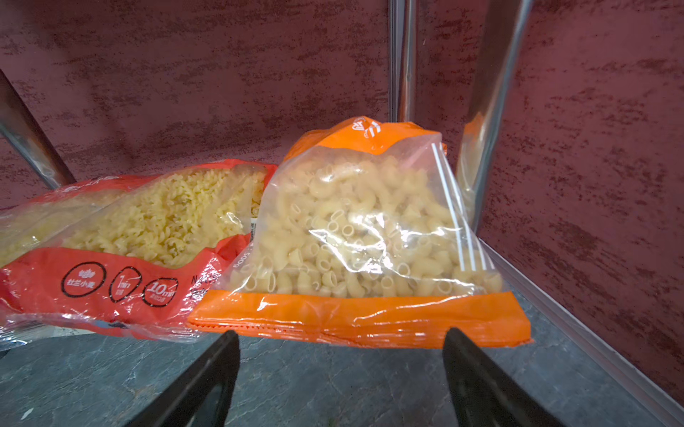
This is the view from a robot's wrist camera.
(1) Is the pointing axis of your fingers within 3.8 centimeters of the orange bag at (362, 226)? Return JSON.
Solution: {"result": true}
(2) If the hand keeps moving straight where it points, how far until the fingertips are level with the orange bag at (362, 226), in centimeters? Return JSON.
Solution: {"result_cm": 7.4}
